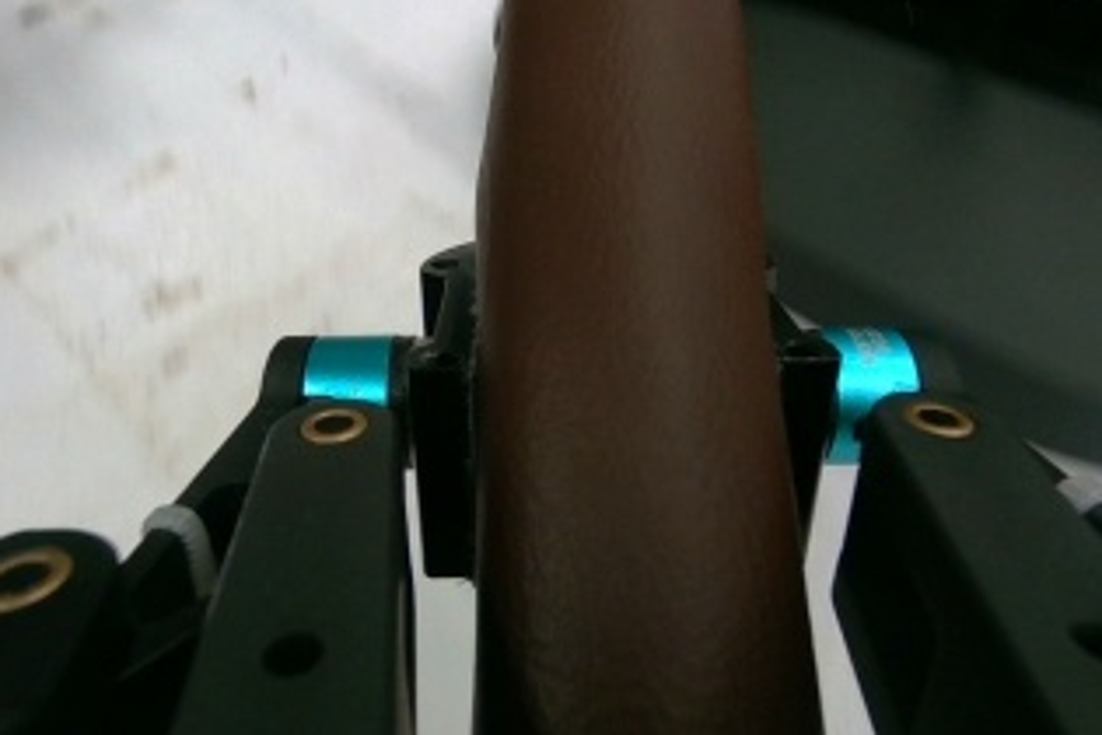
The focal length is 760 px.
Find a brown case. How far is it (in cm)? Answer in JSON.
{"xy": [638, 362], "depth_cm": 7.0}
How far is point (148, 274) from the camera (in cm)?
27.1
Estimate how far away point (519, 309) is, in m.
0.076
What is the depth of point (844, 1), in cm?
30.5
